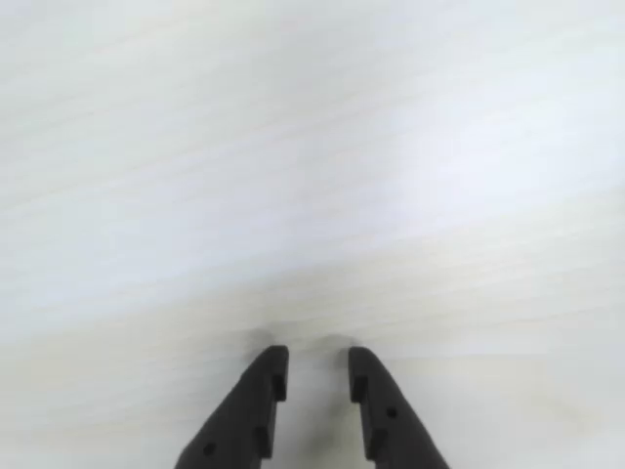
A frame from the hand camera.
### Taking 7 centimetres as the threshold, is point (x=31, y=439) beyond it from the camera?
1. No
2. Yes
2

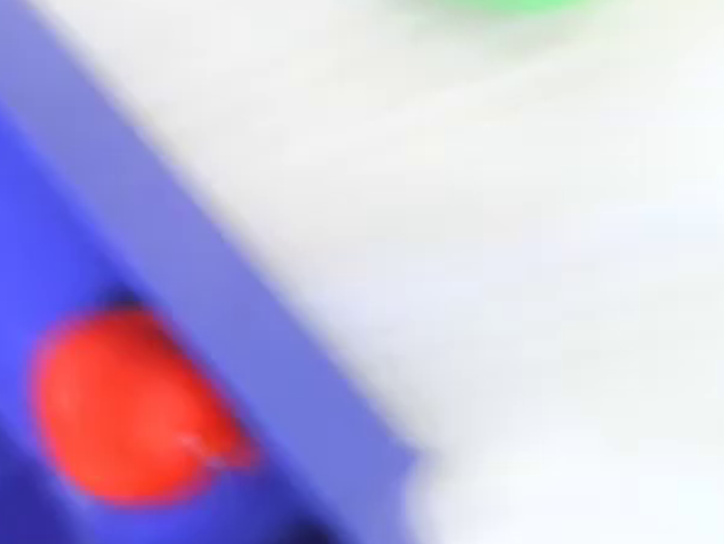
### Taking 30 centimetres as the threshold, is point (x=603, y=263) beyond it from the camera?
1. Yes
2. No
2

